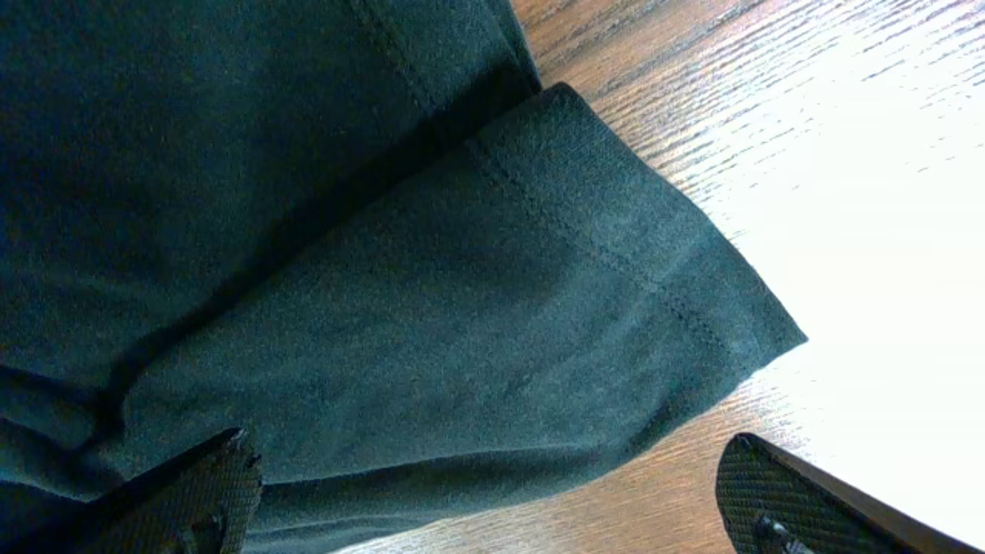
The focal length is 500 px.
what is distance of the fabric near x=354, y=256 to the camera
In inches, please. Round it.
5 inches
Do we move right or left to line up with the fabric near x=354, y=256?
left
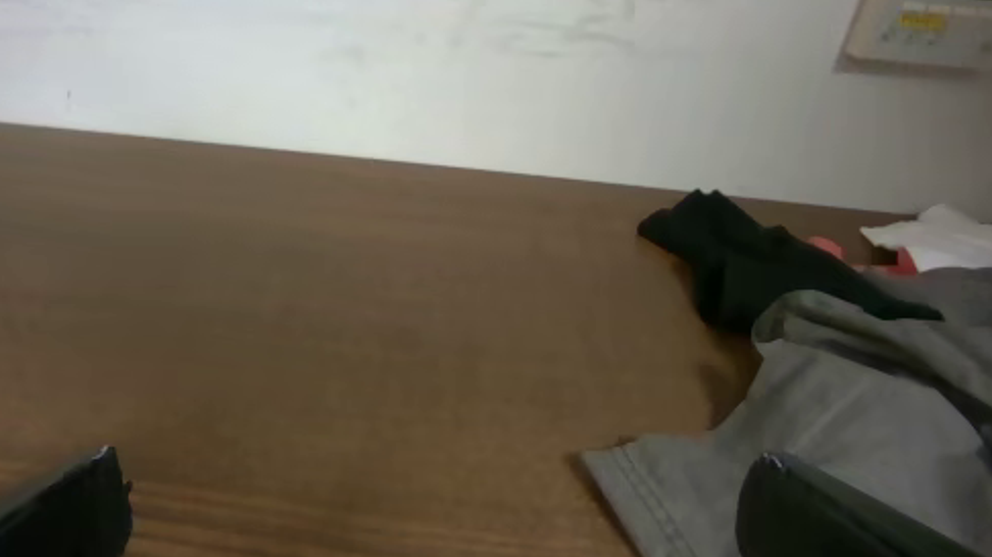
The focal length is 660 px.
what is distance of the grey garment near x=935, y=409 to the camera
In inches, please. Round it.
12 inches
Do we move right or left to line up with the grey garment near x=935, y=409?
right
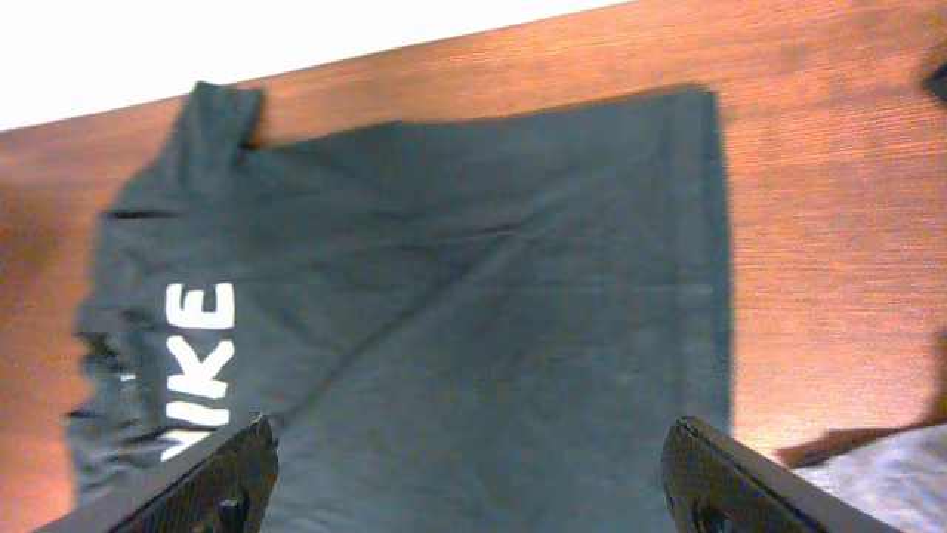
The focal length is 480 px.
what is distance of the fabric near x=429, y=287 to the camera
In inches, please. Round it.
17 inches
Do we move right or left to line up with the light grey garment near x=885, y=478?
right
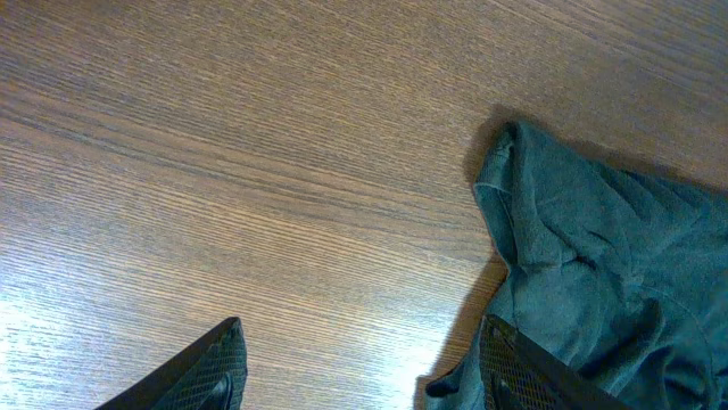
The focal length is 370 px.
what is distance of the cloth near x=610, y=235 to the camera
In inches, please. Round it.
11 inches
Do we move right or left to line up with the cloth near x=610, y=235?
right
